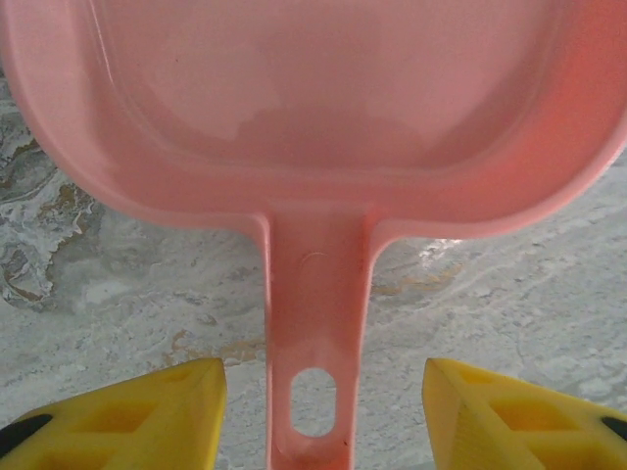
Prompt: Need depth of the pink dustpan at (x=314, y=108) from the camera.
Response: 4.4 inches from the camera.

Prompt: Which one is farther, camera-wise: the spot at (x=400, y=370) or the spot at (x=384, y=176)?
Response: The spot at (x=400, y=370) is further away.

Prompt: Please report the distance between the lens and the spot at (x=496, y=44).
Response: Looks like 4.0 inches.

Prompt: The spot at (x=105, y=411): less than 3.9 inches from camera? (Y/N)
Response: Y.

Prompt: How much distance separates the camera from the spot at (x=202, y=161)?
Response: 4.6 inches, roughly.

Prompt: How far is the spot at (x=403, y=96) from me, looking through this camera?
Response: I'd estimate 4.3 inches.

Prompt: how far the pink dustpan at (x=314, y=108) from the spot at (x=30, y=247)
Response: My estimate is 4.3 inches.

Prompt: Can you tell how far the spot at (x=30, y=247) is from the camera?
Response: About 5.2 inches from the camera.

